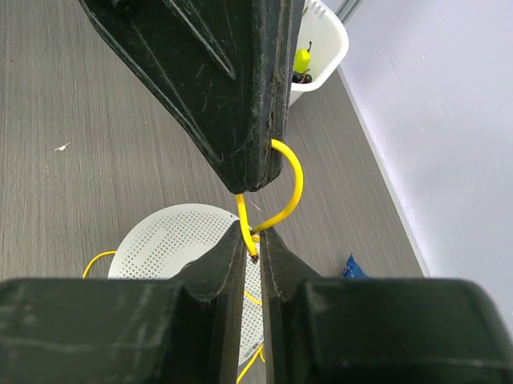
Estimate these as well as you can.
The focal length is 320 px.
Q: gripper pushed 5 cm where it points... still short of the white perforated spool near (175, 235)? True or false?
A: True.
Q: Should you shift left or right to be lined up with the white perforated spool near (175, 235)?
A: left
